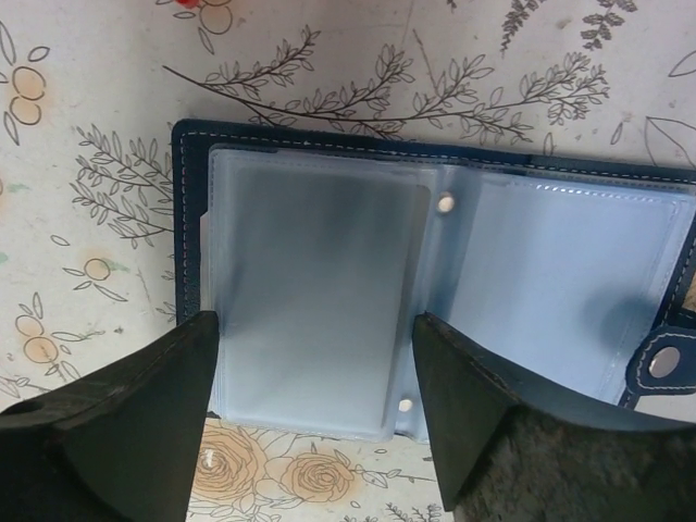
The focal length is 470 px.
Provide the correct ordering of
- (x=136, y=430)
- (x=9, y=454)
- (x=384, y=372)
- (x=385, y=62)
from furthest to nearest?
1. (x=384, y=372)
2. (x=385, y=62)
3. (x=136, y=430)
4. (x=9, y=454)

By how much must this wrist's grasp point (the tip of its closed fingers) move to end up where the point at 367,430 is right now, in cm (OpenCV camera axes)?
(1.7, 3.8, 1.4)

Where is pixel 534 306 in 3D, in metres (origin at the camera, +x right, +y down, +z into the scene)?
(0.058, 0.014, 0.150)

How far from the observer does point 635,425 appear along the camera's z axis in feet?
0.21

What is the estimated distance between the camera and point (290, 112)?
0.13 metres

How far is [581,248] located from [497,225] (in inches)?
1.05

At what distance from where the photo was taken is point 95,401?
0.07 metres

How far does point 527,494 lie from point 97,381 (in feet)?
0.25

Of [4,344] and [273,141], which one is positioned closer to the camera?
[273,141]

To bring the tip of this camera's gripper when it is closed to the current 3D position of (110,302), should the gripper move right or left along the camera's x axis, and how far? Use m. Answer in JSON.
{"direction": "left", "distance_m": 0.070}

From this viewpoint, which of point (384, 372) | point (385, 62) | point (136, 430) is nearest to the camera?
point (136, 430)

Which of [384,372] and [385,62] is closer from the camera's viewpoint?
[385,62]

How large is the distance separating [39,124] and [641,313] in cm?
19.3

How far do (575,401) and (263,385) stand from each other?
0.10 metres

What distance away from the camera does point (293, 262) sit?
0.14m

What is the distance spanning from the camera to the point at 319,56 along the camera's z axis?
0.421 feet

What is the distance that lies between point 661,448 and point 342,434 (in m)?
0.13

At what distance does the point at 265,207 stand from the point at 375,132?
3.8 centimetres

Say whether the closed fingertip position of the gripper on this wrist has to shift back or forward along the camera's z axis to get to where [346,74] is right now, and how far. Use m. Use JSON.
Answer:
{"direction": "back", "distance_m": 0.019}

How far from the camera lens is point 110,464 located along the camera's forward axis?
0.233 ft

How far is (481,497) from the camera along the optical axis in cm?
9.0

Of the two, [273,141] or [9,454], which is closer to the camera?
[9,454]

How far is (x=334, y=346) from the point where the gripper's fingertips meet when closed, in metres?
0.009

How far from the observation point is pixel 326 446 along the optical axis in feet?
0.58

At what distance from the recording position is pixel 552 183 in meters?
0.14

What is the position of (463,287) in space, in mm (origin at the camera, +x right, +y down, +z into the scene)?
(35, 8, 148)

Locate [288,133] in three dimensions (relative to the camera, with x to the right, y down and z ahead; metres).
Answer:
(-0.017, -0.037, 0.134)
